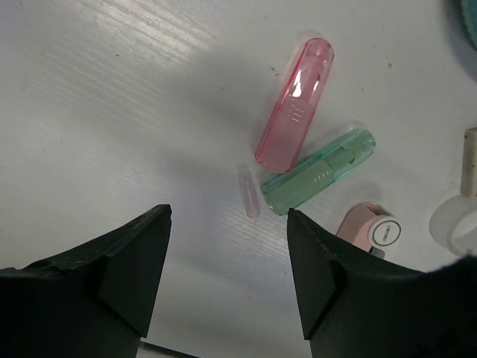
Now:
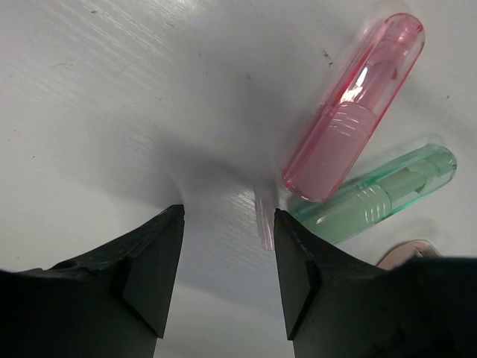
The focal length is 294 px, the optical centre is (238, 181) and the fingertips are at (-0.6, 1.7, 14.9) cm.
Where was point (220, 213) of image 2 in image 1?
[210, 194]
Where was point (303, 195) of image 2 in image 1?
[271, 169]
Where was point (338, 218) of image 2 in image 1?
[298, 185]
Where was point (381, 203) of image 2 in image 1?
[326, 173]
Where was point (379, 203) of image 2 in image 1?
[325, 173]
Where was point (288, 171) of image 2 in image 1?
[258, 152]
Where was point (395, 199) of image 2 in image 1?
[336, 170]
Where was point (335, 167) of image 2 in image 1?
[291, 144]
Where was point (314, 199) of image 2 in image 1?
[279, 170]
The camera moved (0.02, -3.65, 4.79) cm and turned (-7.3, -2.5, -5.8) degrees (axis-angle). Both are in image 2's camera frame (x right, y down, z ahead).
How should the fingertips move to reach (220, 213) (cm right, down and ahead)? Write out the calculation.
Same point in image 1: (210, 194)
Lens distortion: small
Without the rotation = (210, 194) rotated by (7.3, 2.5, 5.8) degrees = (224, 154)
Shift in y = 154 − 213 = -59 px
Pixels from centre = 154 − 181 = -27 px
Depth = (focal length × move down − pixels from centre × move ahead) ÷ shift = (294 × (-3.65) − (-27) × 4.79) ÷ (-59) = (-1073.1 − (-129.33)) ÷ (-59) = -943.77 ÷ (-59) = 16.0 cm
Right of the camera = (x − centre x) × depth ÷ focal length = (220 − 238) × 16.0 ÷ 294 = -1.0 cm
Down from the camera = (y − centre y) × depth ÷ focal length = (213 − 181) × 16.0 ÷ 294 = 1.7 cm
From the fingertips = (right, down, depth) − fingertips = (-1.0, 1.7, 16.0) − (-0.6, 1.7, 14.9) = (-0.4, 0.0, 1.1) cm
Between the fingers? maybe
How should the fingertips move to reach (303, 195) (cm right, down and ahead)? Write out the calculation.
Same point in image 1: (271, 169)
Lens distortion: small
Without the rotation = (271, 169) rotated by (7.3, 2.5, 5.8) degrees = (288, 135)
Shift in y = 135 − 195 = -60 px
Pixels from centre = 135 − 181 = -46 px
Depth = (focal length × move down − pixels from centre × move ahead) ÷ shift = (294 × (-3.65) − (-46) × 4.79) ÷ (-60) = (-1073.1 − (-220.34)) ÷ (-60) = -852.76 ÷ (-60) = 14.2 cm
Right of the camera = (x − centre x) × depth ÷ focal length = (303 − 238) × 14.2 ÷ 294 = 3.1 cm
Down from the camera = (y − centre y) × depth ÷ focal length = (195 − 181) × 14.2 ÷ 294 = 0.7 cm
From the fingertips = (right, down, depth) − fingertips = (3.1, 0.7, 14.2) − (-0.6, 1.7, 14.9) = (3.7, -1.0, -0.7) cm
Between the fingers? maybe
